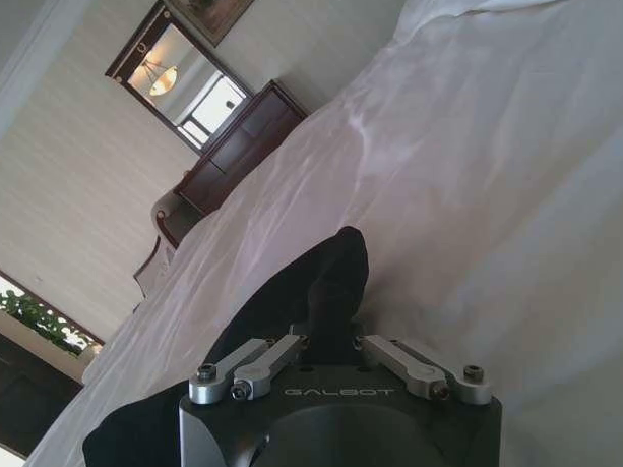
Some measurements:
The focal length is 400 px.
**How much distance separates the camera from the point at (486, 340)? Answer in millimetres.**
177mm

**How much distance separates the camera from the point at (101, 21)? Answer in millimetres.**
3082mm

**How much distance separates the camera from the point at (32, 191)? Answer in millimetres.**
3574mm

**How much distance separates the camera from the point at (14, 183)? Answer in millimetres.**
3541mm

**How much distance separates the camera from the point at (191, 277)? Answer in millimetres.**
829mm

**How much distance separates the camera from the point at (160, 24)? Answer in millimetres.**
3061mm

